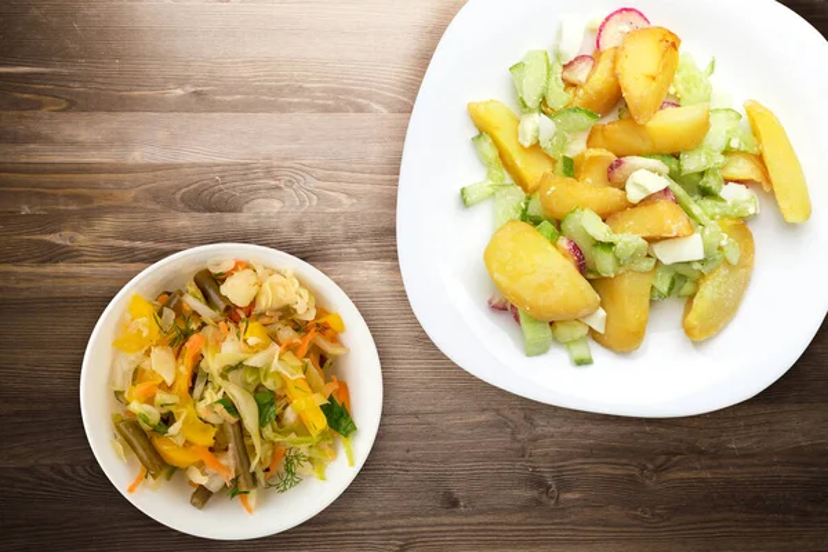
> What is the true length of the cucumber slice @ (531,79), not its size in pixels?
Measured end to end, the cucumber slice @ (531,79) is approximately 36 mm.
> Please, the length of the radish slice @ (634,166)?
End to end, the radish slice @ (634,166) spans about 34 mm.
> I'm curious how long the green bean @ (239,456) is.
The overall length of the green bean @ (239,456) works out to 40 mm.
